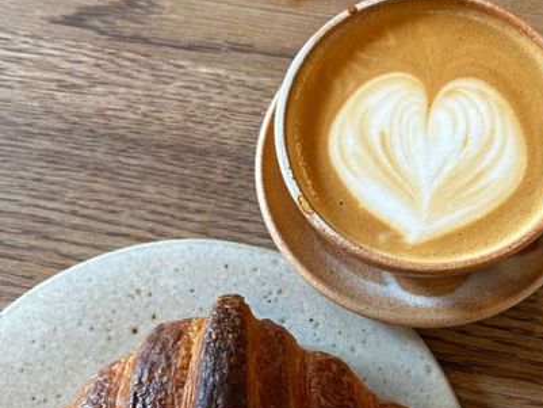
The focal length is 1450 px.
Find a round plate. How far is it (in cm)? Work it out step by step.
Position in the image: (383, 283)
Edges: (267, 224), (530, 294)
Span in the image = √((530 - 267)² + (294 - 224)²) = 272 px
Physical span ≈ 9.6 cm
Distance from the camera = focal length · physical span / span in the image = 1450 · 9.6 / 272 = 51.2 cm
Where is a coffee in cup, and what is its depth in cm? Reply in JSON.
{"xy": [429, 130], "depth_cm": 49.9}
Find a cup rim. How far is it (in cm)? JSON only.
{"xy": [431, 263], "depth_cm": 48.2}
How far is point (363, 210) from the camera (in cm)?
49.7
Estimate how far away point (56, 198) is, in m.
0.559
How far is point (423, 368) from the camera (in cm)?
52.2
